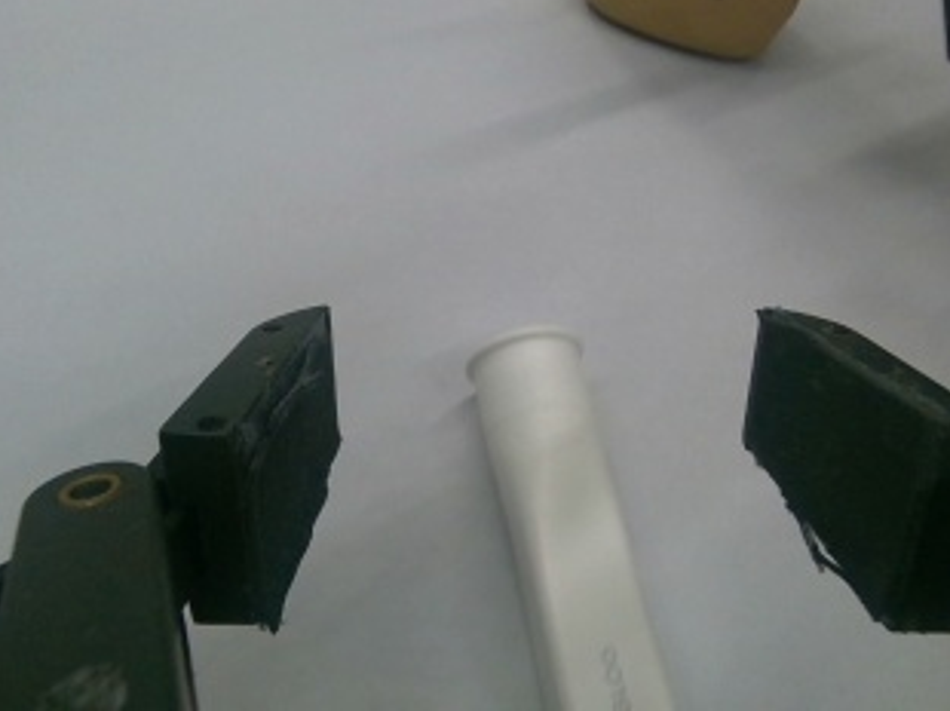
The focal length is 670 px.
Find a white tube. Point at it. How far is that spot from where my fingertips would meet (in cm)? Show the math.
Where the fingertips would meet: pixel (534, 355), depth ≈ 11.2 cm
White tube: pixel (562, 507), depth ≈ 12.4 cm
Ahead = object depth - fingertip depth = 12.4 - 11.2 = 1.2 cm
Right of the fingertips ≈ 0.6 cm
Down from the fingertips ≈ 2.9 cm
Total distance = √(ahead² + right² + down²) = √(1.2² + 0.6² + 2.9²) = 3.2 cm
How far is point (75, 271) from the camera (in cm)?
16.7
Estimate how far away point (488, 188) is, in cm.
19.9
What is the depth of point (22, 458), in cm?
14.0
